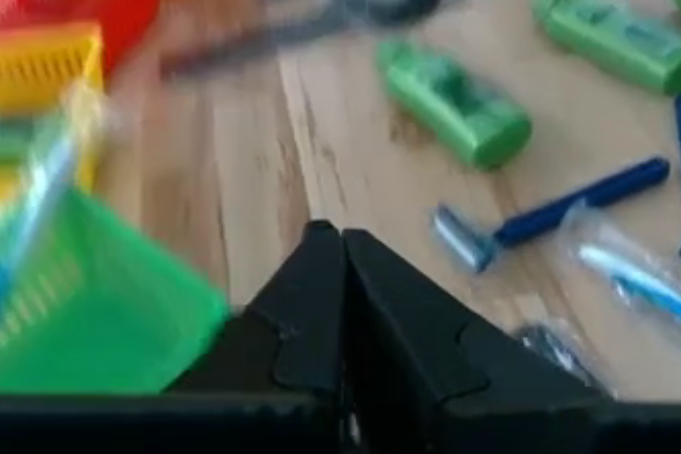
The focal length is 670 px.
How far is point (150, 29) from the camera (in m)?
0.48
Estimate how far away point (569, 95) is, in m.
0.37
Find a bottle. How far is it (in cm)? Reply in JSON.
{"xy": [630, 43], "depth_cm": 35.4}
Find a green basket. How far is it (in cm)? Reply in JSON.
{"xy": [107, 324], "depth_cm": 30.7}
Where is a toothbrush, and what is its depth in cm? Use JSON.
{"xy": [634, 281], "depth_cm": 27.5}
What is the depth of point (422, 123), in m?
0.37
